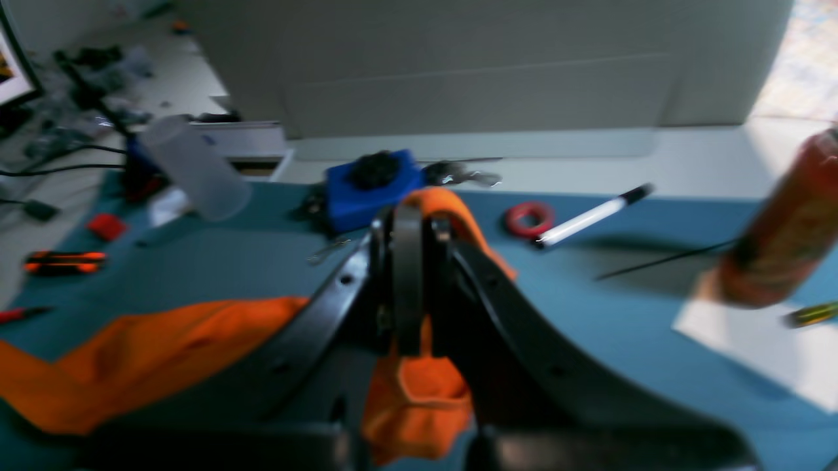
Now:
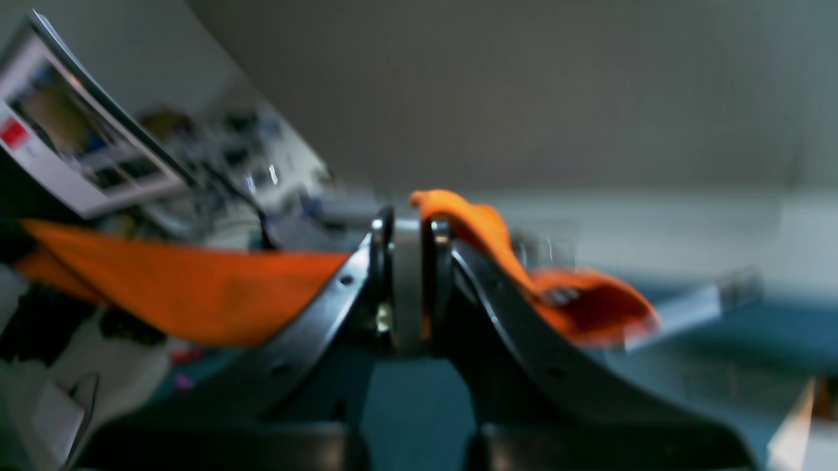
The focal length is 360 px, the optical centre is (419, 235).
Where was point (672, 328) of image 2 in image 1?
[596, 216]
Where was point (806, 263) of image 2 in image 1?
[690, 164]
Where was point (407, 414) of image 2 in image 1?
hidden
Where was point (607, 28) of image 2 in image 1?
out of view
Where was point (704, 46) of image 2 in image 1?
out of view
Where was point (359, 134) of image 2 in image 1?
[271, 36]
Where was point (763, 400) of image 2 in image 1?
[676, 262]
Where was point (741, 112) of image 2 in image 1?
[646, 27]
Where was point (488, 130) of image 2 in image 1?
[422, 36]
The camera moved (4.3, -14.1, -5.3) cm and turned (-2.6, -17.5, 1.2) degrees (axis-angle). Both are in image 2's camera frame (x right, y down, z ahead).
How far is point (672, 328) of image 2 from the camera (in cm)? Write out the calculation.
Match in image 1: (596, 216)
Lens distortion: small
Without the rotation = (596, 216) rotated by (2.6, 17.5, -1.2) degrees = (763, 187)
Shift in y = 187 - 328 = -141 px
Pixels from centre = 187 - 235 = -48 px
Depth = (focal length * move down - pixels from centre * move ahead) / shift = (360 * (-14.1) - (-48) * (-5.3)) / (-141) = (-5076 - 254.4) / (-141) = -5330.4 / (-141) = 37.8 cm
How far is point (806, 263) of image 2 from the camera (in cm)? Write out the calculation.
Match in image 1: (690, 164)
Lens distortion: small
Without the rotation = (690, 164) rotated by (2.6, 17.5, -1.2) degrees = (927, 107)
Shift in y = 107 - 263 = -156 px
Pixels from centre = 107 - 235 = -128 px
Depth = (focal length * move down - pixels from centre * move ahead) / shift = (360 * (-14.1) - (-128) * (-5.3)) / (-156) = (-5076 - 678.4) / (-156) = -5754.4 / (-156) = 36.9 cm
